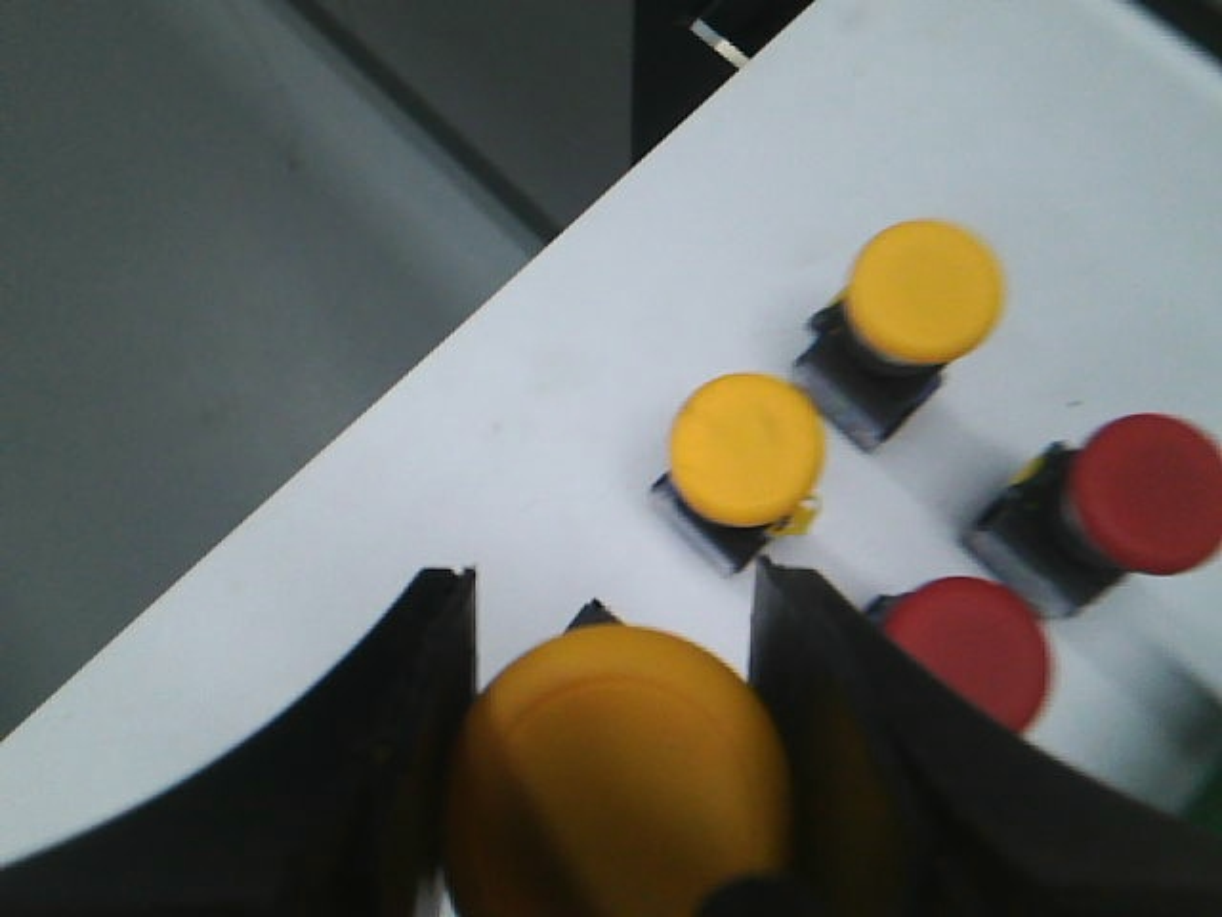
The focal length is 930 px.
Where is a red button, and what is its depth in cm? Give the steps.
Position in the image: (1148, 472)
Opposite edges: (1144, 415), (1144, 572)
Size in the image = 572 − 415 = 157 px
Actual size ≈ 3.6 cm
Distance from the camera = focal length × actual size / size in the image = 930 × 3.6 / 157 = 21.3 cm
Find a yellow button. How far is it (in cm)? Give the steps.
Position in the image: (749, 430)
Opposite edges: (671, 450), (823, 450)
Size in the image = 823 − 671 = 152 px
Actual size ≈ 3.6 cm
Distance from the camera = focal length × actual size / size in the image = 930 × 3.6 / 152 = 22.0 cm
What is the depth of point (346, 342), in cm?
112.8
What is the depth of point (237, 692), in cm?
27.8
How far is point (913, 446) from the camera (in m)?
0.297
